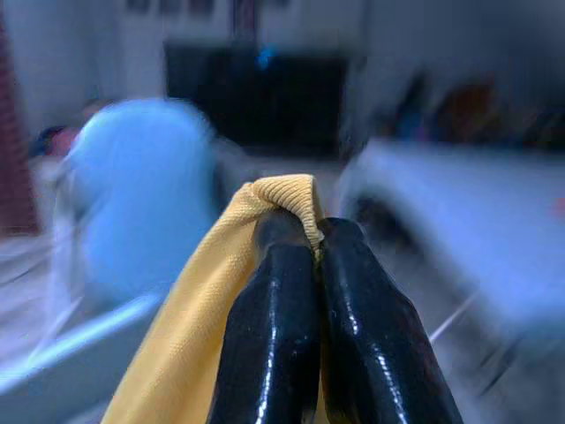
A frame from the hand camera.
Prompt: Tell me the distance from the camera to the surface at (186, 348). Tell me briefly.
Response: The camera is 9.3 cm from the surface at (186, 348).

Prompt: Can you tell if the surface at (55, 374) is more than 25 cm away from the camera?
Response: yes

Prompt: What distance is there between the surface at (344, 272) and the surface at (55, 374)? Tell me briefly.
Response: roughly 41.4 cm

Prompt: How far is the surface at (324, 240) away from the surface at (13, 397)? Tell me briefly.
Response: 40.3 cm

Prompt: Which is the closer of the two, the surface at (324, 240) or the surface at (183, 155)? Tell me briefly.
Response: The surface at (324, 240), I think.

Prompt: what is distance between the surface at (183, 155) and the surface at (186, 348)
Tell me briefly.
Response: 79.9 cm

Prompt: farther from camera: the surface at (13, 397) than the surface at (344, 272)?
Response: yes

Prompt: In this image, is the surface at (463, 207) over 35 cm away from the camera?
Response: yes

